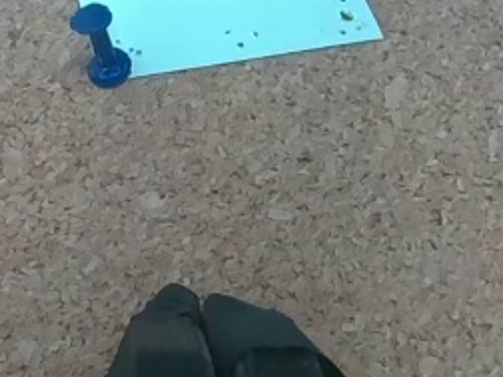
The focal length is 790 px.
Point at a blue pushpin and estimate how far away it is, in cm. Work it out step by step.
Location: (108, 66)
Opposite edges: (84, 6), (117, 85)
Apparent size = √((117 − 84)² + (85 − 6)²) = 86 px
Physical size ≈ 1.4 cm
Depth = focal length × physical size ÷ apparent size = 790 × 1.4 ÷ 86 = 12.9 cm
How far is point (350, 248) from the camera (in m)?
0.114
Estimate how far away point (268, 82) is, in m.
0.133
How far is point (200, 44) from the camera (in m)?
0.137
